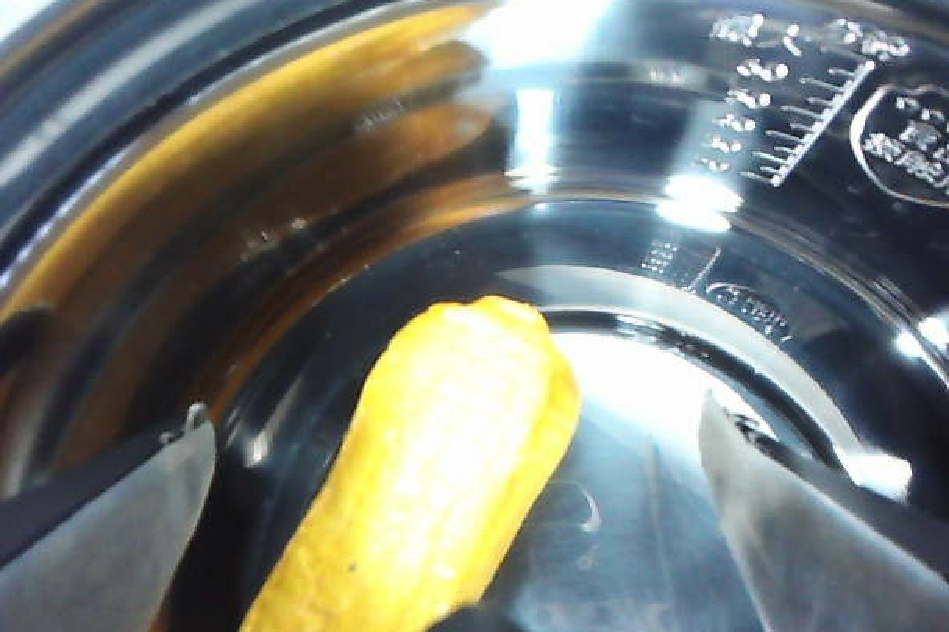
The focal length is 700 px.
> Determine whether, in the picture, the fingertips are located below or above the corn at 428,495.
above
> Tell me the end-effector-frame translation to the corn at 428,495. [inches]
left 0.2 in, down 0.3 in and back 0.4 in
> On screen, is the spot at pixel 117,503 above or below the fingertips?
below
